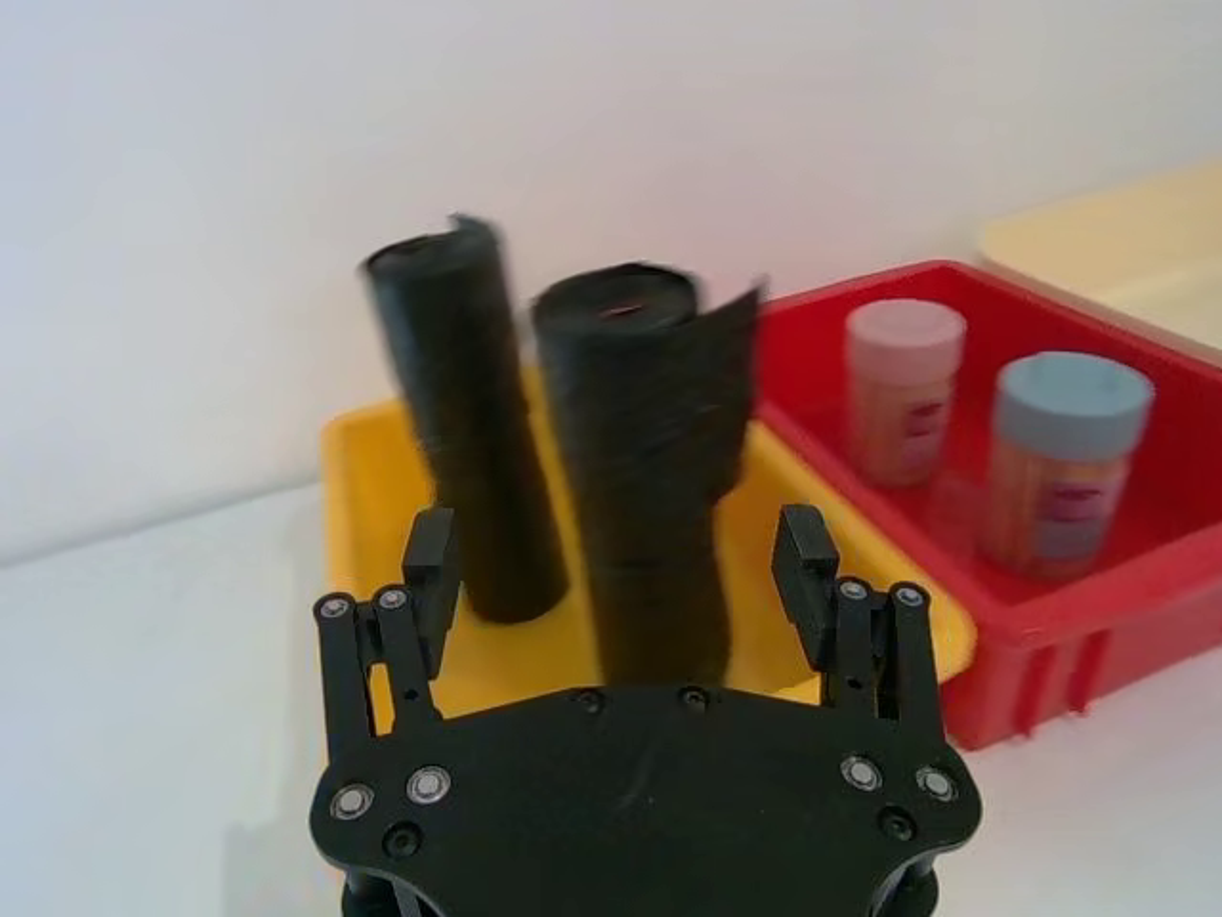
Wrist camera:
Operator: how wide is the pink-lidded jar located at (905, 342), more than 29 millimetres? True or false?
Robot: True
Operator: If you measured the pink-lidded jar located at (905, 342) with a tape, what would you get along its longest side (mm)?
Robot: About 88 millimetres
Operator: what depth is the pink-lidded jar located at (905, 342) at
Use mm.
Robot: About 333 millimetres
